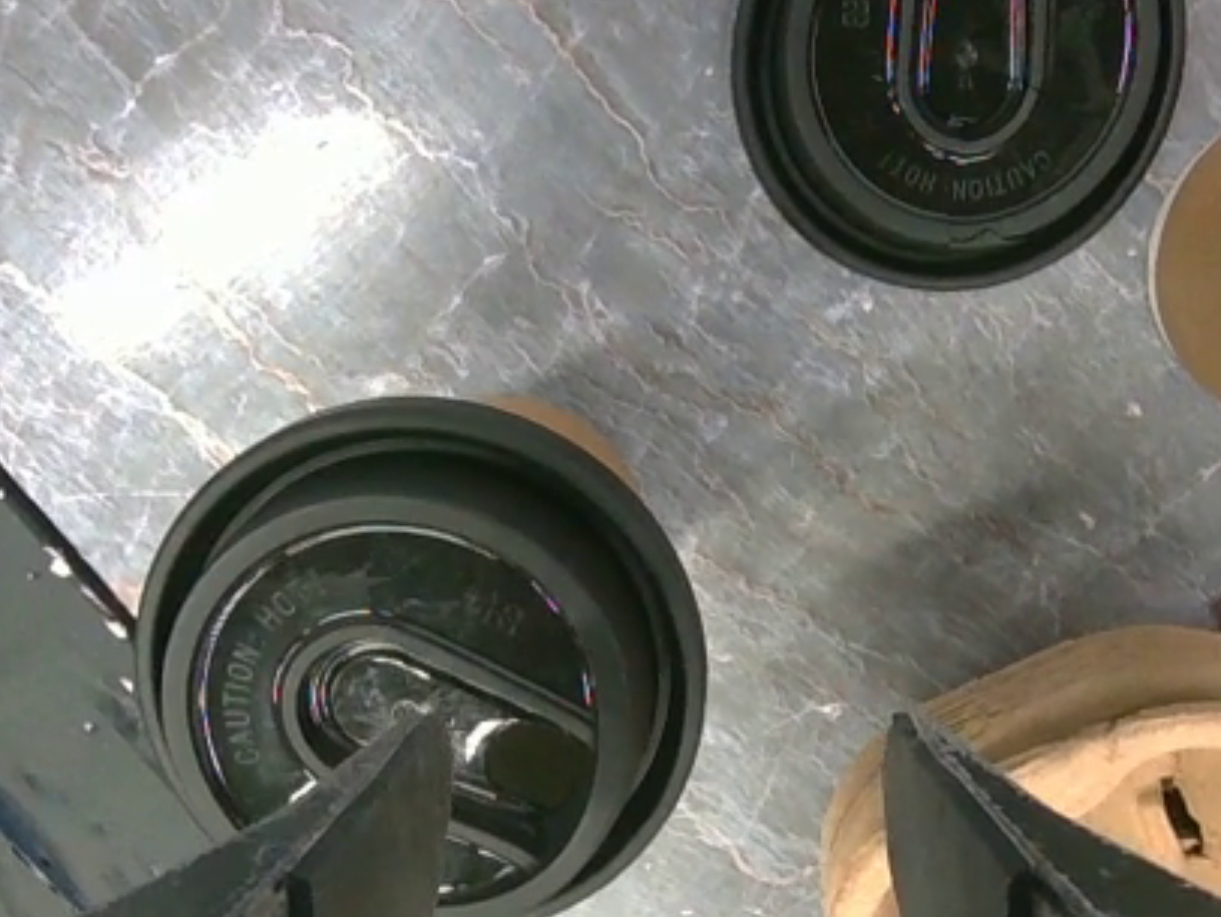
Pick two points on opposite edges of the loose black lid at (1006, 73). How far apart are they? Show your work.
Physical size: about 8.7 cm
Opposite edges: (732, 73), (1180, 73)
Size in the image = 1180 - 732 = 448 px
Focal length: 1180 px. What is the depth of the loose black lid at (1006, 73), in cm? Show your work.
Distance from the camera = focal length * physical size / size in the image = 1180 * 8.7 / 448 = 22.9 cm
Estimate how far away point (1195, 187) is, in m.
0.23
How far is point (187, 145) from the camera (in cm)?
24.6
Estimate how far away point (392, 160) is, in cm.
24.6
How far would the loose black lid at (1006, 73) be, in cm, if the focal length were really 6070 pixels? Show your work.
Distance from the camera = focal length * physical size / size in the image = 6070 * 8.7 / 448 = 117.9 cm
